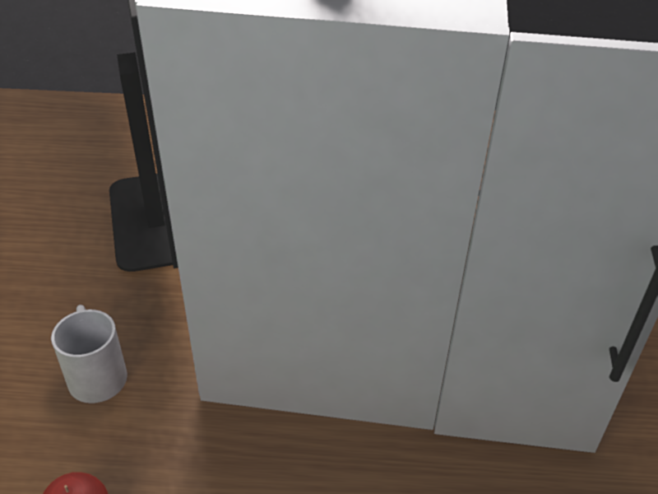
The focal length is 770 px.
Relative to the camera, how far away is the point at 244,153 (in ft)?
2.297

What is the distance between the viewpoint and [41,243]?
1.183 m

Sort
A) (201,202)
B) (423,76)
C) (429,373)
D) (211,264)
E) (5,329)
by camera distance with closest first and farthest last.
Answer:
(423,76) < (201,202) < (211,264) < (429,373) < (5,329)

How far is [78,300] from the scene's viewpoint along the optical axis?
1.098 metres

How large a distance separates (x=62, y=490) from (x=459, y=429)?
455 millimetres

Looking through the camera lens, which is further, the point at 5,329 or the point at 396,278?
the point at 5,329

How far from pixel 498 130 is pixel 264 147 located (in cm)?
20.6

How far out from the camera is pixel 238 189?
28.76 inches

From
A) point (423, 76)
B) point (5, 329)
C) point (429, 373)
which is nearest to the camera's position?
point (423, 76)

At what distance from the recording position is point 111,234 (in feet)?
3.939

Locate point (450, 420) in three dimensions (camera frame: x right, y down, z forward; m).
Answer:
(0.145, 0.207, 0.920)

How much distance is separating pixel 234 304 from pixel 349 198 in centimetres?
20.6

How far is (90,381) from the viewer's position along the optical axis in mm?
942

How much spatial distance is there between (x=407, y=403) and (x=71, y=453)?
0.405 meters

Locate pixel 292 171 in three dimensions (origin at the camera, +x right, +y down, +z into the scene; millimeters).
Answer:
(-34, -69, 707)

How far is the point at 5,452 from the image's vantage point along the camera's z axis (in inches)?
36.12

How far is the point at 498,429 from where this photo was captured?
36.23 inches

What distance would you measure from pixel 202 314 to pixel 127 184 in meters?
0.490

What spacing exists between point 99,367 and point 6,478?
160mm

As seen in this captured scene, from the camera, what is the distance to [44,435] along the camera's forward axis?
936 mm

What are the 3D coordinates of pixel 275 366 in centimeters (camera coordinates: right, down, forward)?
(-6.4, 14.1, 90.8)

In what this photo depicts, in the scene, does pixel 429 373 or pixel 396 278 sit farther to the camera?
pixel 429 373
